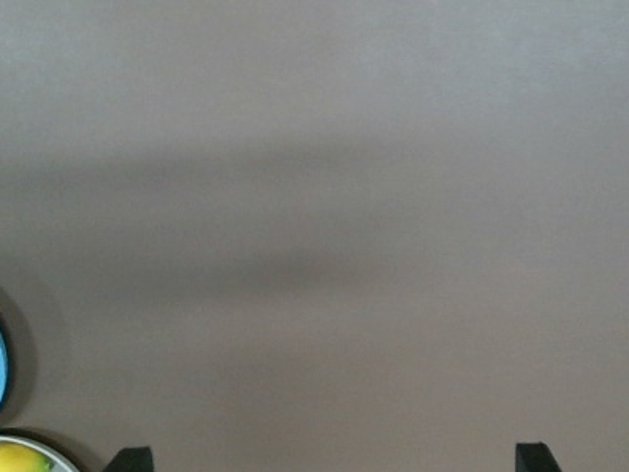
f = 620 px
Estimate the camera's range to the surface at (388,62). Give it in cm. 50.8 centimetres
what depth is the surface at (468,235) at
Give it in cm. 53.4 centimetres
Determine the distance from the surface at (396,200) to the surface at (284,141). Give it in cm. 11.1 centimetres
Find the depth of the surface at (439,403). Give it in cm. 58.0 centimetres
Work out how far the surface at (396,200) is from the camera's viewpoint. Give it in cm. 53.7 centimetres
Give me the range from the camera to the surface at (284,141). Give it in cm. 54.1 centimetres
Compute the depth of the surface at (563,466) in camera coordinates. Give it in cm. 57.4 centimetres
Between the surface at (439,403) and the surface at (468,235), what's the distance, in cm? 16.8 centimetres
